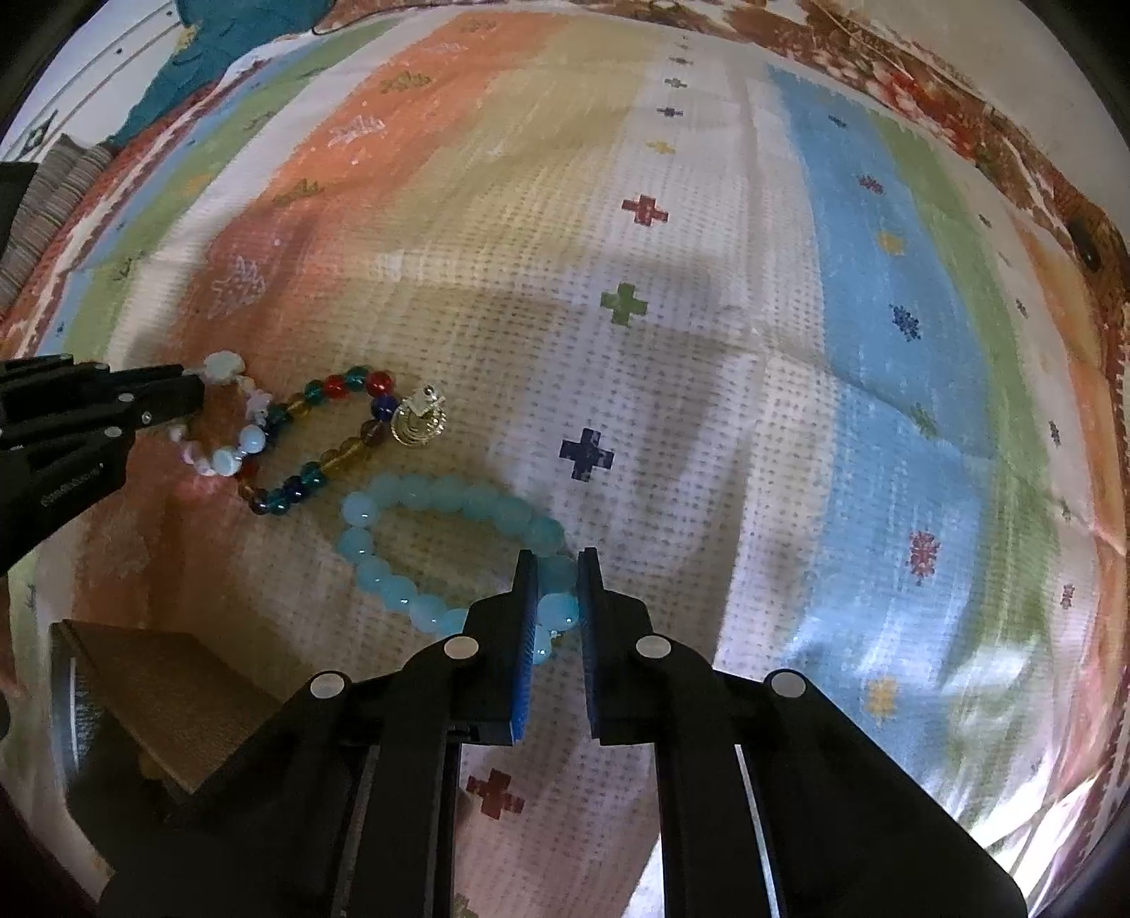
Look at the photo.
**Question:** How much jaw opening does the gold charm require? Reply in plain English.
**Answer:** Around 2.1cm, I'd say.

